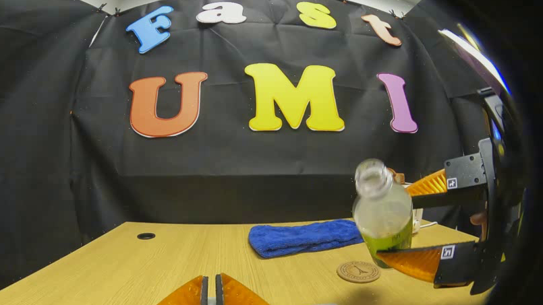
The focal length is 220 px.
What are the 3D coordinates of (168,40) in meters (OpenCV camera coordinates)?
(-0.371, -0.565, 0.723)

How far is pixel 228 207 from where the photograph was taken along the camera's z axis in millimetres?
649

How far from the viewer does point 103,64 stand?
25.39 inches

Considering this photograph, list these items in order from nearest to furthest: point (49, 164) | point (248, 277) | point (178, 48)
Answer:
point (248, 277)
point (49, 164)
point (178, 48)

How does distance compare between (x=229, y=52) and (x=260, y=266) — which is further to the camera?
(x=229, y=52)

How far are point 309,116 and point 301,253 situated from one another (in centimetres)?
48.9

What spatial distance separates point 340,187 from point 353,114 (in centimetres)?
29.3

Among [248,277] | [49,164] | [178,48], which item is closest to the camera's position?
[248,277]

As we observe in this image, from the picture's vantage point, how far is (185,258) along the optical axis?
14.31 inches

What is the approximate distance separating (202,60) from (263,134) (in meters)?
0.399

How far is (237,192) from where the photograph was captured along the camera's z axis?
656 millimetres

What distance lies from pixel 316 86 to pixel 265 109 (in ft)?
0.718

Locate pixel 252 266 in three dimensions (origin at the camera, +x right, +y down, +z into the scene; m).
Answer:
(-0.025, 0.244, 0.358)

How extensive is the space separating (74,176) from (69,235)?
274 mm

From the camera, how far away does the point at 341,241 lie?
46.1 cm

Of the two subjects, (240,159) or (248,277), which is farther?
(240,159)

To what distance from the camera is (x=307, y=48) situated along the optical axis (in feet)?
2.509

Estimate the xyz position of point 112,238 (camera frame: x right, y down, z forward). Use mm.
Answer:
(-413, 252, 410)

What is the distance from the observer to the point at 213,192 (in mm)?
645

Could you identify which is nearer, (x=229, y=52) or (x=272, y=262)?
(x=272, y=262)

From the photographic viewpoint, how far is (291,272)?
336 millimetres

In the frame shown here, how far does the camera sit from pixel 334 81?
29.57 inches

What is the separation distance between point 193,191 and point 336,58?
787 millimetres
